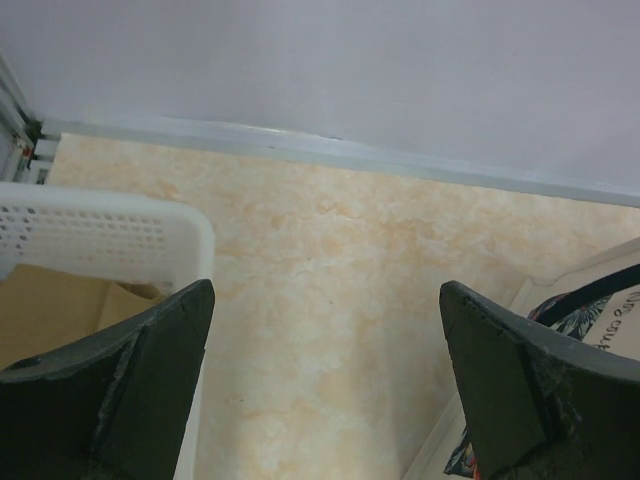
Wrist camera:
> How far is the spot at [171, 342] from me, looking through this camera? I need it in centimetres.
11.0cm
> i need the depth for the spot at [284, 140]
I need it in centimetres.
52.7cm
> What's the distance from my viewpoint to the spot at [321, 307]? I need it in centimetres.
45.5cm
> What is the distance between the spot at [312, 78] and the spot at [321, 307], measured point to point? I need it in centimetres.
26.3cm
